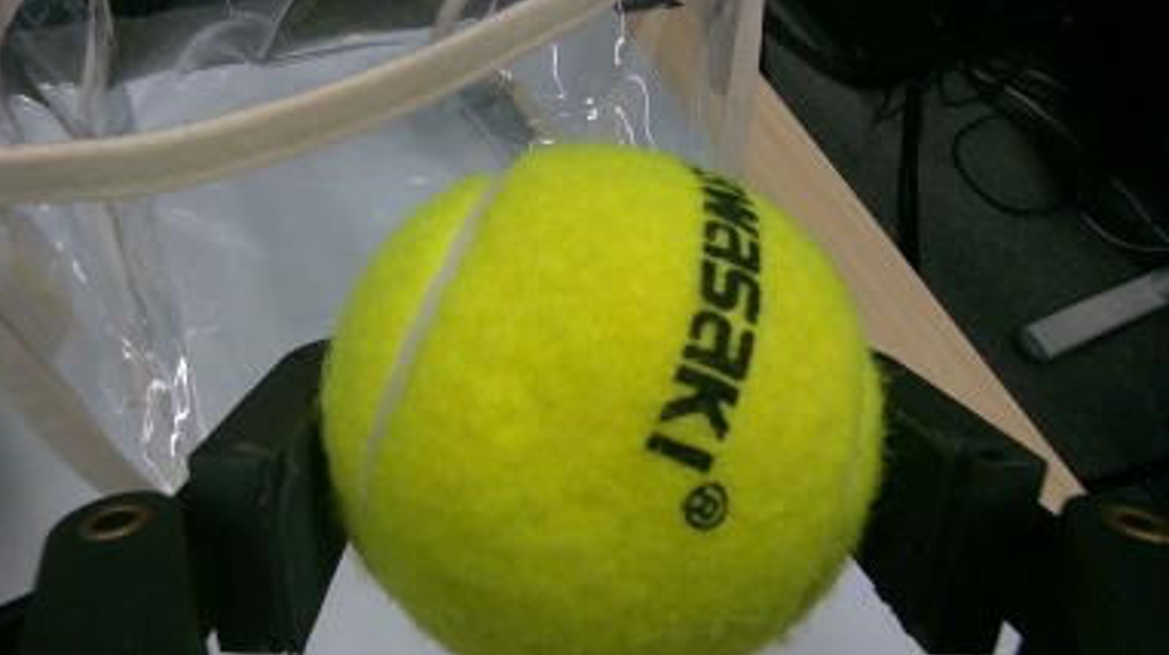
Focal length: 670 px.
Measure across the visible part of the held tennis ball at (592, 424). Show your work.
True span ≈ 5.9 cm
Opposite edges: (356, 543), (846, 298)
Apparent span = sqrt((846 - 356)^2 + (543 - 298)^2) = 548 px
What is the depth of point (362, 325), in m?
0.07
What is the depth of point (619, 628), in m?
0.06
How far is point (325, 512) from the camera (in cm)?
8.2
